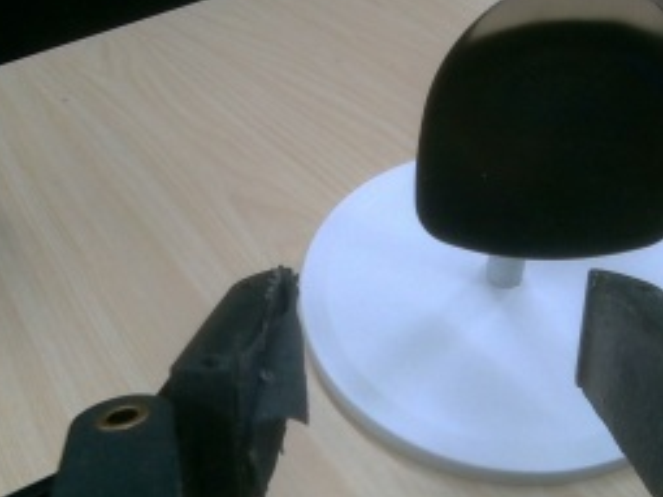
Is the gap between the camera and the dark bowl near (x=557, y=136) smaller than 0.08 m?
no

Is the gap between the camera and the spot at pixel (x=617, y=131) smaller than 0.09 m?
no

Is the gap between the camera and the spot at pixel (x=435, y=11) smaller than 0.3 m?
no

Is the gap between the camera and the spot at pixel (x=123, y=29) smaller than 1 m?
yes

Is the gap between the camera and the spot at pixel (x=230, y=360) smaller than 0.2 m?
yes

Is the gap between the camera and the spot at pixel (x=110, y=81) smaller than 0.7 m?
yes

